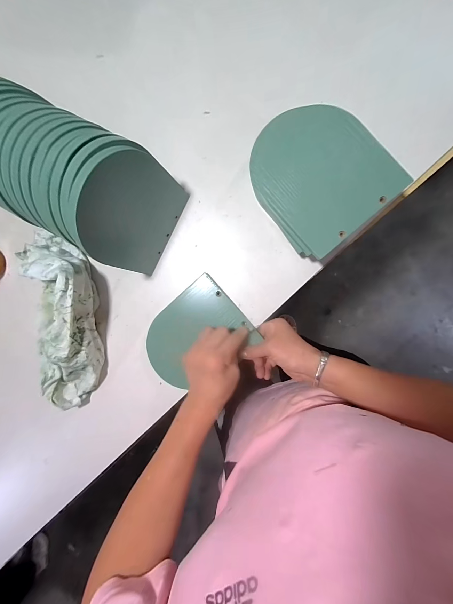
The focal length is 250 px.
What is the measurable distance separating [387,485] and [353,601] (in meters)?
0.069

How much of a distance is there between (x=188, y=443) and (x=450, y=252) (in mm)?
1380

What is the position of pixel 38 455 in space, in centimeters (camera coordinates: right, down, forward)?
(-40.3, 32.9, 52.6)

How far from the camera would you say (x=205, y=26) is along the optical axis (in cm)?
40.2

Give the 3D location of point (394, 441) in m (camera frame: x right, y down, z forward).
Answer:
(0.138, 0.115, 0.202)

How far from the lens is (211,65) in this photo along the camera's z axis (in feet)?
1.305

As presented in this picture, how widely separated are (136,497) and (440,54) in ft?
2.361

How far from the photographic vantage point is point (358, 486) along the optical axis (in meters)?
0.187

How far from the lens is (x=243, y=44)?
39.2cm

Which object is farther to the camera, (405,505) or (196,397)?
(196,397)

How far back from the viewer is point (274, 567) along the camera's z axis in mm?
173

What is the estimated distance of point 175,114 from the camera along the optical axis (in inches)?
15.64

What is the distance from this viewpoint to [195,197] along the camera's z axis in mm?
401

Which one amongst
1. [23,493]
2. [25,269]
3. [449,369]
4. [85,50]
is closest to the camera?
[25,269]

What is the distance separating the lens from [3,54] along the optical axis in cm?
38.3

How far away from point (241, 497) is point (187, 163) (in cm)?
45.0

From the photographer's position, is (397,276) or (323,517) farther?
(397,276)

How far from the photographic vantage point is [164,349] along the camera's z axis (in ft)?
1.345

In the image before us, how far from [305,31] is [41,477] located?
37.58 inches

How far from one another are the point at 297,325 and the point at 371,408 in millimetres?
882

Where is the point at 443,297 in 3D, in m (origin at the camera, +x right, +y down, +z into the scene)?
(1.046, -0.021, 1.188)

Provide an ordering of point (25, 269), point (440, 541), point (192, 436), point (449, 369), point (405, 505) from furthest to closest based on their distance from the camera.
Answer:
point (449, 369), point (25, 269), point (192, 436), point (405, 505), point (440, 541)
